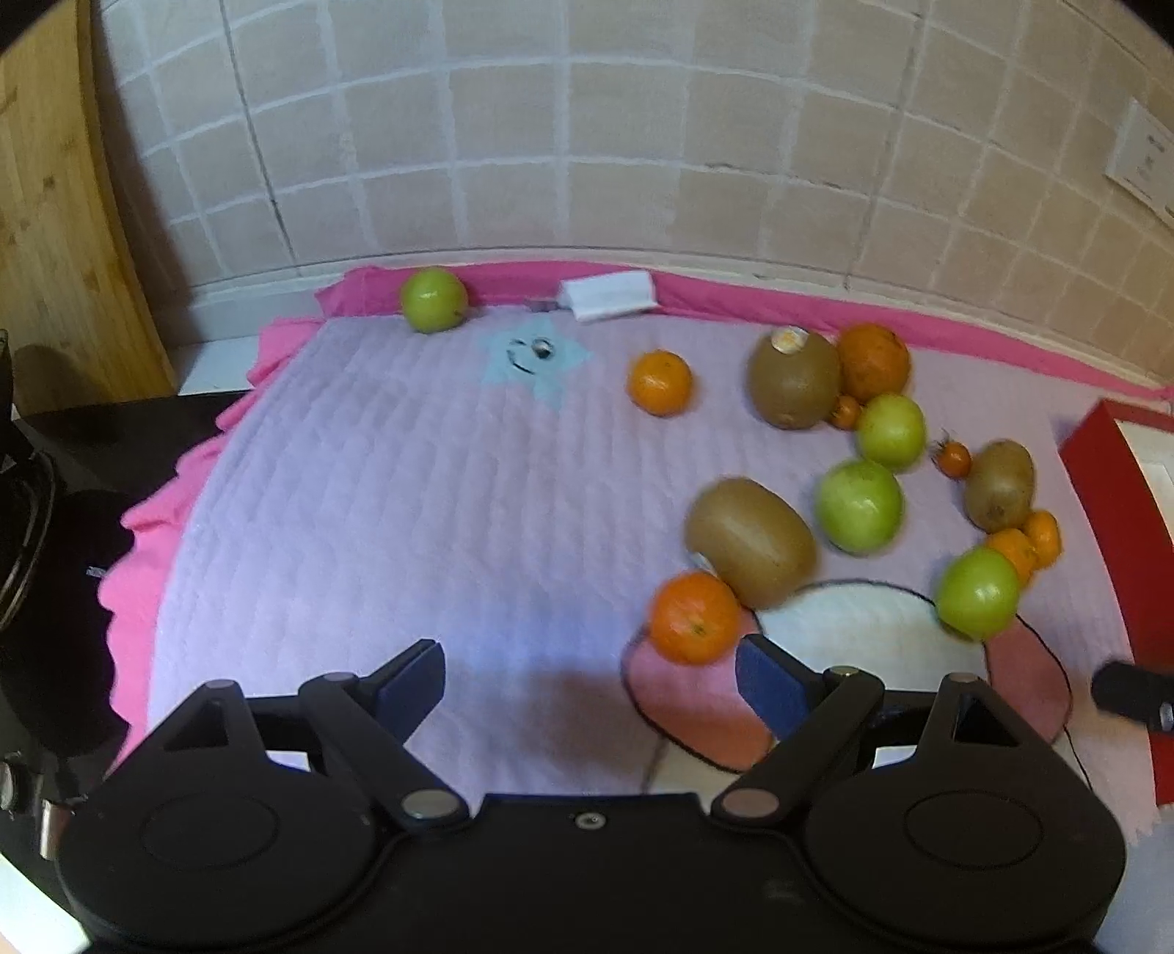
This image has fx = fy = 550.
Relative to where the round green fruit seen at 434,299 is in the frame, is the brown kiwi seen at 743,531 up or down?
Answer:
down
Is the measured width of the brown kiwi below 20 centimeters? Return a boolean.
Answer:
true
Horizontally, relative to the brown kiwi, is the round green fruit seen at 434,299 left or right in the picture?
Answer:
left
